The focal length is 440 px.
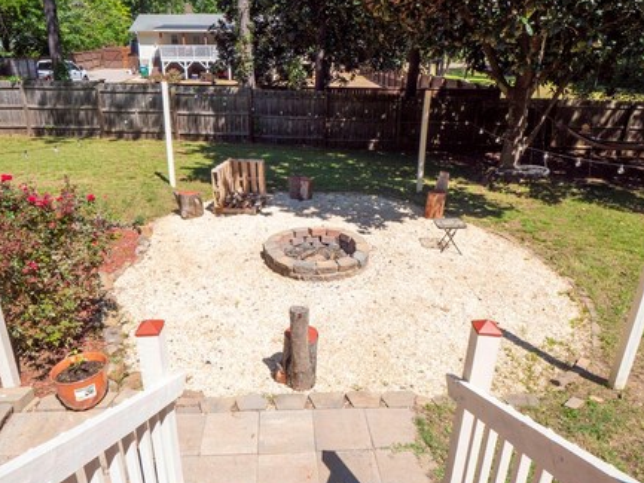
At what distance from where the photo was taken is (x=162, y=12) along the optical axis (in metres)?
43.3

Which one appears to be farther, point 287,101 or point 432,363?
point 287,101

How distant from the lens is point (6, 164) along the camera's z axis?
10256 millimetres

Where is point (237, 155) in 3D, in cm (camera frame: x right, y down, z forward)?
(-234, -239, 1184)

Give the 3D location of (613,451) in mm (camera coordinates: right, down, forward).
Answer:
(2231, 1597, 3544)

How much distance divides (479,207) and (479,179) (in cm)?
208

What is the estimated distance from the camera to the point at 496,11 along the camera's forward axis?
6462 mm

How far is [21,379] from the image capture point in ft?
13.1

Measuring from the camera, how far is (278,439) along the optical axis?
356 cm

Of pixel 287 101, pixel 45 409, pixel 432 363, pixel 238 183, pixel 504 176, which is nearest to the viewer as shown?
pixel 45 409

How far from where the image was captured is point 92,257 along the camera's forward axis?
13.9 feet

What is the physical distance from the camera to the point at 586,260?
665 cm

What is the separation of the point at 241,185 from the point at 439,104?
6854mm

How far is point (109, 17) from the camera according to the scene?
34.5 m

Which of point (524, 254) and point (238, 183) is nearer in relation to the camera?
point (524, 254)

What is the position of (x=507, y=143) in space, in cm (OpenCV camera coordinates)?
(421, -226, 1001)

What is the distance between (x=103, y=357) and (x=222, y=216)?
4.23 meters

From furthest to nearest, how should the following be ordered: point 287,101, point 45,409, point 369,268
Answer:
point 287,101
point 369,268
point 45,409

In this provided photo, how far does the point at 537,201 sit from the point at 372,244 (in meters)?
4.42

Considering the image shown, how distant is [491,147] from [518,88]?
12.6 feet

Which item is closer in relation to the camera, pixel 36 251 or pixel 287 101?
pixel 36 251

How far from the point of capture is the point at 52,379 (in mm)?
3734

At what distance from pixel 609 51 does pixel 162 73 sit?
3009 centimetres
